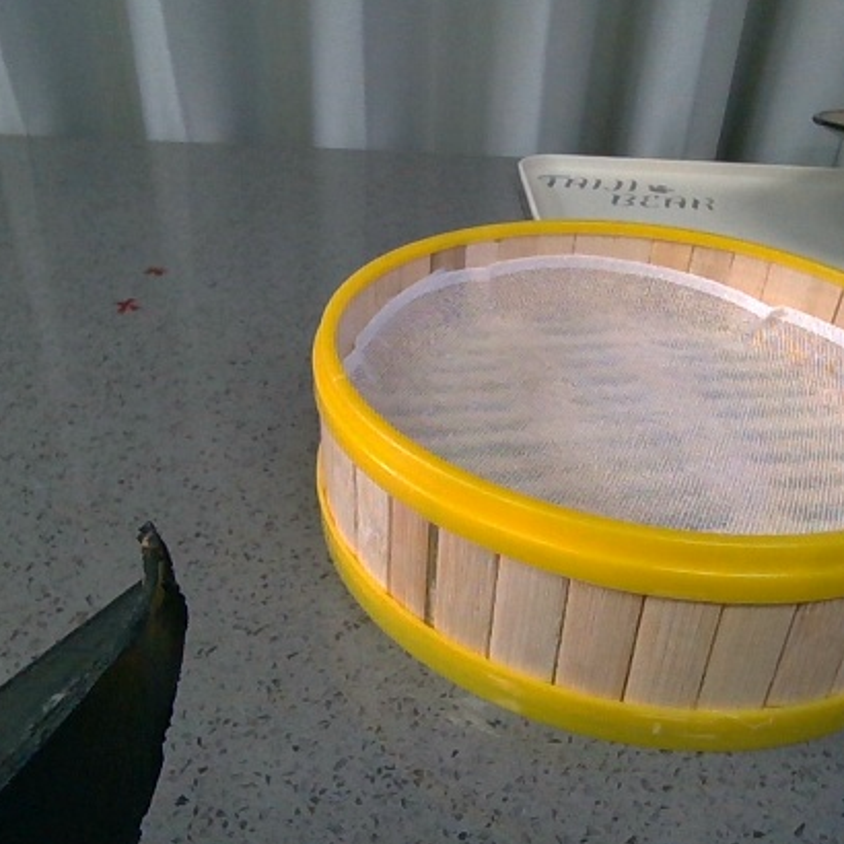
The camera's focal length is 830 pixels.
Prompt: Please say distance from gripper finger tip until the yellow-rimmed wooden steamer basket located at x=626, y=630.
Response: Looks like 4 inches.

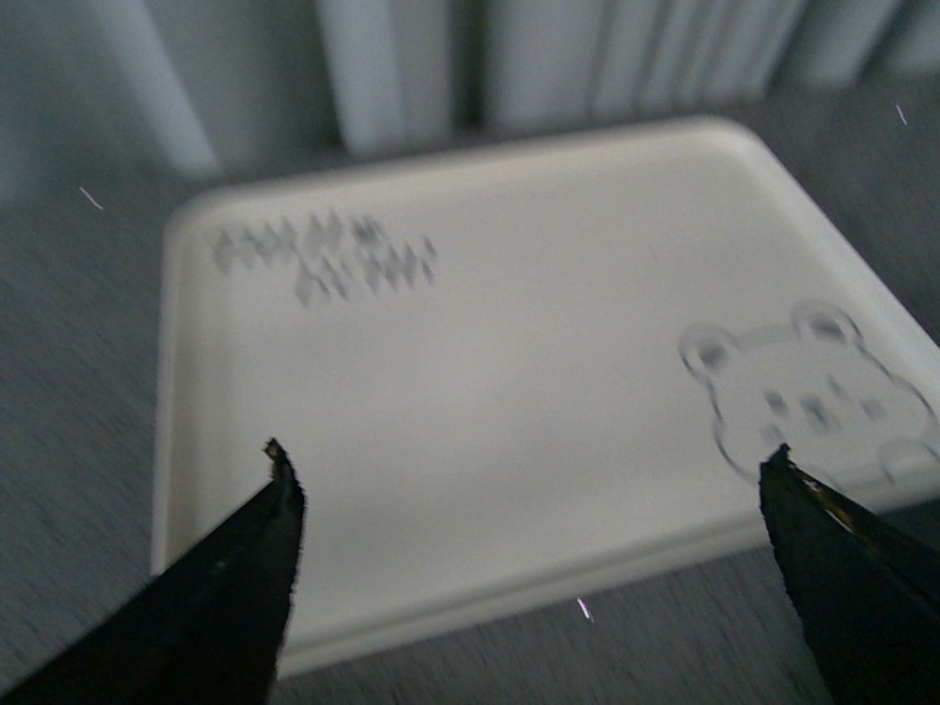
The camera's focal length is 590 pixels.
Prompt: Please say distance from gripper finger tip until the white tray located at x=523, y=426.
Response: Looks like 7 inches.

